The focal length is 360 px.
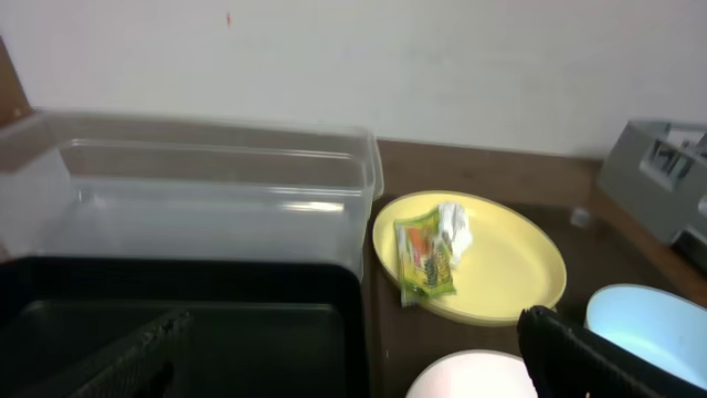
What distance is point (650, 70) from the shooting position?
546 mm

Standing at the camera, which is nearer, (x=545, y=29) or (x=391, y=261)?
(x=391, y=261)

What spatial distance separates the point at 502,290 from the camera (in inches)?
13.05

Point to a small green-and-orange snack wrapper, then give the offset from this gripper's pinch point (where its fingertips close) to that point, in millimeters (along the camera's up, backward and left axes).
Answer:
[425,257], offset (-19, -234, -65)

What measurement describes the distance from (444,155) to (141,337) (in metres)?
0.54

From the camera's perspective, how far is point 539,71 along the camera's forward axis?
1.796ft

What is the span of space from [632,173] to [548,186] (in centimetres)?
10.2

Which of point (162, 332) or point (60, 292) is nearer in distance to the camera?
point (162, 332)

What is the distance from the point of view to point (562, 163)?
0.59m

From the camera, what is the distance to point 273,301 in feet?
0.97

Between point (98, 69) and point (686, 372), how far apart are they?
782 millimetres

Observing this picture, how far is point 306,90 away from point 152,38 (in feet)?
0.77

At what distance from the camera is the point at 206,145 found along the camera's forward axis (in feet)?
1.58

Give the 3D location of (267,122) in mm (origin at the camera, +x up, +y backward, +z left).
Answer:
(127, -585, 144)

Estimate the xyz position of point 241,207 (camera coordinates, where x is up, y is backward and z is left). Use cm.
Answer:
(-0.8, -40.3, 12.9)

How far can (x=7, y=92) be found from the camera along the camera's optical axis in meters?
0.54

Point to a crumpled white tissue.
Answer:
(453,230)

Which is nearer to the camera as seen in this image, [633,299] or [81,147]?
[633,299]

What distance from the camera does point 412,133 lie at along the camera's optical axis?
606 mm
